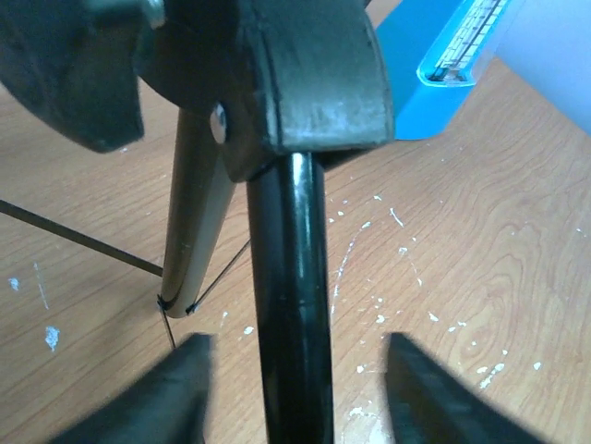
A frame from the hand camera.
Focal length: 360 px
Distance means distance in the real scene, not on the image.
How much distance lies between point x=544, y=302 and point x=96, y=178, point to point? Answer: 39.3 cm.
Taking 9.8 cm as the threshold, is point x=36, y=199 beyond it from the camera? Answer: Yes.
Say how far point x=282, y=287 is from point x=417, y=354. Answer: 3.7 cm.
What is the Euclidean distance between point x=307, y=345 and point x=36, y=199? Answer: 23.5 cm.
